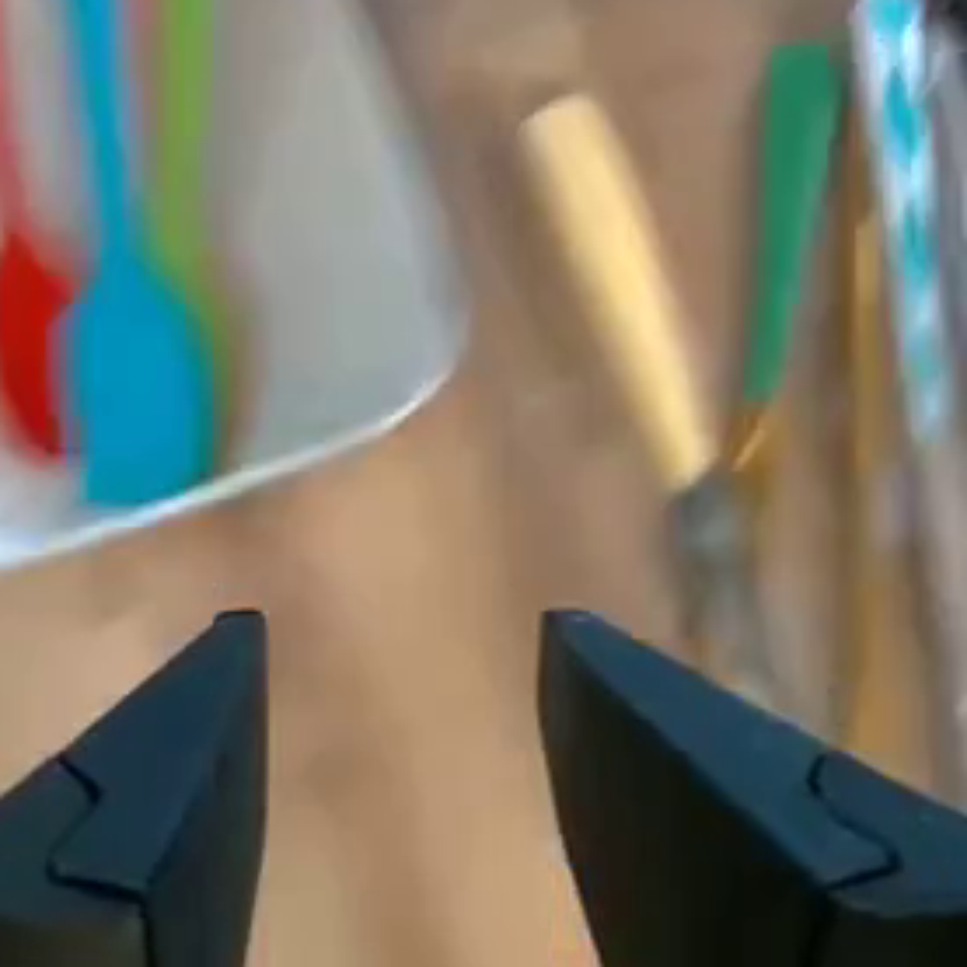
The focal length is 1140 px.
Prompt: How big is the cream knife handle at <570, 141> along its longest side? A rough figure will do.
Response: The longest measurement of the cream knife handle at <570, 141> is around 11 cm.

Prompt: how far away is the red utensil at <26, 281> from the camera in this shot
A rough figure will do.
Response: From the look of it, the red utensil at <26, 281> is 31 cm from the camera.

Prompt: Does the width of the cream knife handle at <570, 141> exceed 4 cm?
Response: no

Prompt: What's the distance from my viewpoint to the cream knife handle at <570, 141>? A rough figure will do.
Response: The distance between the lens and the cream knife handle at <570, 141> is 32 cm.

